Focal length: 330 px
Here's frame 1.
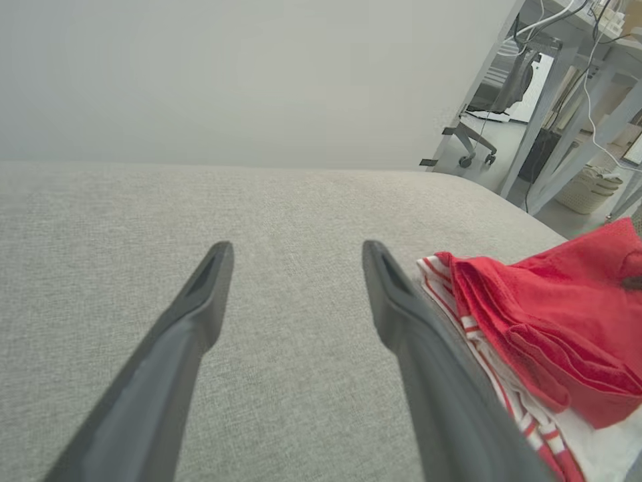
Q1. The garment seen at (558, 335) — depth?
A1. I'd say 9.8 in.

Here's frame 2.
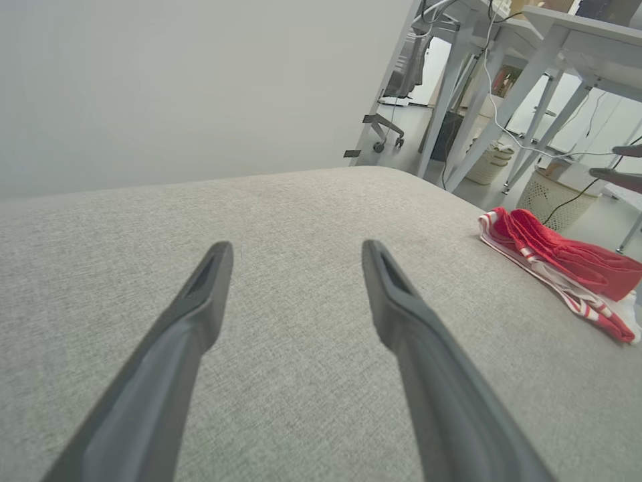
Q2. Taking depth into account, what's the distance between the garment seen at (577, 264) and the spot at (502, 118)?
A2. approx 34.9 in

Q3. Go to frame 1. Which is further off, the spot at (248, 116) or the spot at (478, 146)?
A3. That would be the spot at (478, 146).

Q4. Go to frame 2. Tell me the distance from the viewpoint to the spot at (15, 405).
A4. Maybe 4.4 in.

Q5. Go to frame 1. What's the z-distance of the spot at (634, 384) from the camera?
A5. Looks like 9.0 in.

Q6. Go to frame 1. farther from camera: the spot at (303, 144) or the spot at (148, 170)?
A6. The spot at (303, 144) lies farther out.

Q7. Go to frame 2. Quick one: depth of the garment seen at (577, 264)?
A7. 14.0 in, roughly.

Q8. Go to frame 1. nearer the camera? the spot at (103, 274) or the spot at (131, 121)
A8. I'd say the spot at (103, 274).

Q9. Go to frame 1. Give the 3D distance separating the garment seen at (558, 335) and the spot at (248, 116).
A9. Roughly 22.0 in.

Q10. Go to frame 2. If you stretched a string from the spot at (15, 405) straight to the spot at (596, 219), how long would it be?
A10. 118.8 in

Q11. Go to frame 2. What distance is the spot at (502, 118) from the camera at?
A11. Approximately 42.5 in.

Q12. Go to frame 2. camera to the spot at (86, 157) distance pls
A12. I'd estimate 16.8 in.

